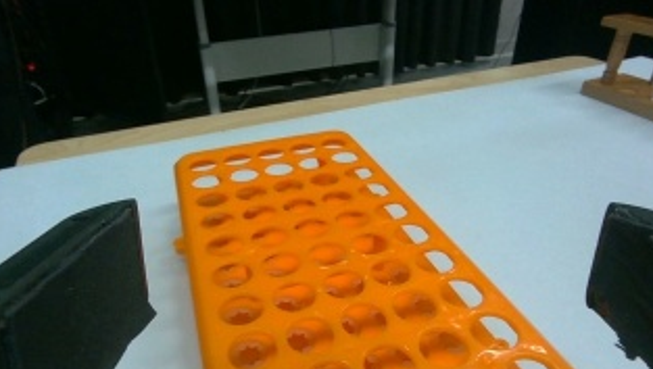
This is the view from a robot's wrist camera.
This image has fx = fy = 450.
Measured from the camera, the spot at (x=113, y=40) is 63.5 in away.
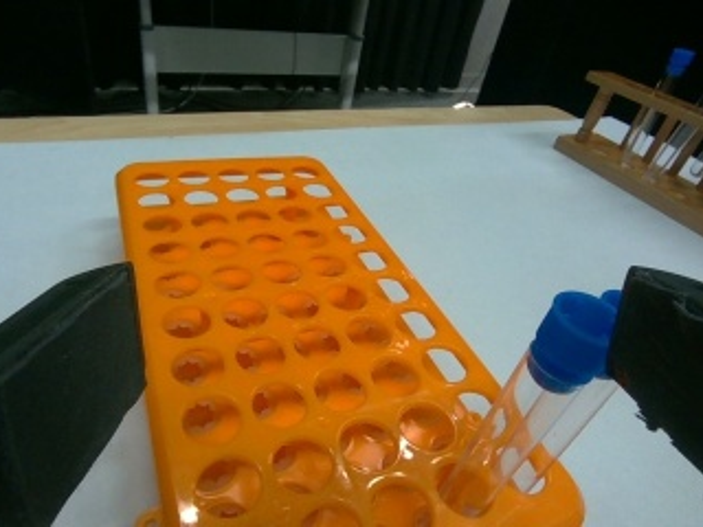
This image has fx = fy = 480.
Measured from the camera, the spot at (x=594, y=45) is 48.0 in away.
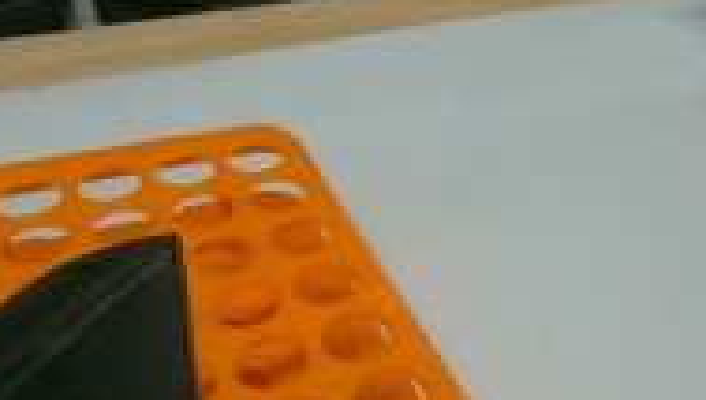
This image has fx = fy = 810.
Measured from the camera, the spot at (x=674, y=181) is 14.0 in away.
